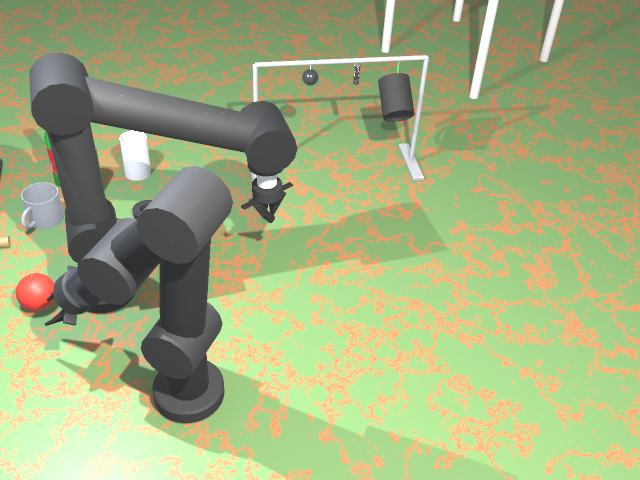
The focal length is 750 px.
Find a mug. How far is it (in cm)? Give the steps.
Location: (41, 212)
Endpoints: (42, 182), (42, 228)
Apparent size = 228 - 182 = 46 px
True size ≈ 11.5 cm
Depth = focal length × true size / apparent size = 750 × 11.5 / 46 = 187.5 cm
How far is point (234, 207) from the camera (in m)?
1.886
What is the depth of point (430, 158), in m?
2.083
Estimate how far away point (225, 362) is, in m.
1.519
